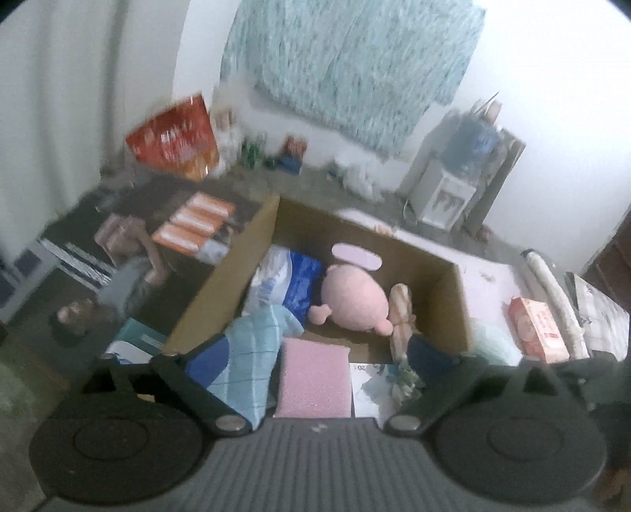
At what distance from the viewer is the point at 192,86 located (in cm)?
117.2

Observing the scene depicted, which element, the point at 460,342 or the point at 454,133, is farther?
the point at 454,133

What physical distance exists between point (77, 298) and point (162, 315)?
0.156 metres

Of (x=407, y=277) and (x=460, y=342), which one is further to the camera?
(x=407, y=277)

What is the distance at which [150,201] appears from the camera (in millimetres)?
551

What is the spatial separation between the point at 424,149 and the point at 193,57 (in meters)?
1.462

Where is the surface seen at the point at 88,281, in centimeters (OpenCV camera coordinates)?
(-37.3, 2.4, 37.2)

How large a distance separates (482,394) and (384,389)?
272 millimetres

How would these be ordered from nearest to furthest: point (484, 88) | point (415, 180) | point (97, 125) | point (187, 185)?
point (187, 185) → point (97, 125) → point (484, 88) → point (415, 180)

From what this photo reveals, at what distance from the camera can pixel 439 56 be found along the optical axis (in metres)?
1.270

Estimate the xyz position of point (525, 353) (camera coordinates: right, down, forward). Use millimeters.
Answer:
(443, 183, 490)

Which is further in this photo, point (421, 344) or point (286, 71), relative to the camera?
point (286, 71)

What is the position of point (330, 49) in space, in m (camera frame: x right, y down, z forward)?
(0.073, -1.226, 1.317)

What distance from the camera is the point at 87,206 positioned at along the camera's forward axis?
1.562ft

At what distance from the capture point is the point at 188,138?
3.936 feet

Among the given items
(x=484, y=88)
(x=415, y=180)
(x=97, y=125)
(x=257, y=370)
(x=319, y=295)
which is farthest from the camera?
(x=415, y=180)

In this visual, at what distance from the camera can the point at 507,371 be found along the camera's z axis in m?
0.077

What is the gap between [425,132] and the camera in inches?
64.39

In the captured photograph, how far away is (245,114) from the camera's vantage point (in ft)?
5.268

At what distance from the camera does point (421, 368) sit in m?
0.119

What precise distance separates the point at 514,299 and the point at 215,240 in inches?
26.01

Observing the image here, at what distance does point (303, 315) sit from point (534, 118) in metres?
2.029

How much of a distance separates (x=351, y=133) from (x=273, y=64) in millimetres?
647
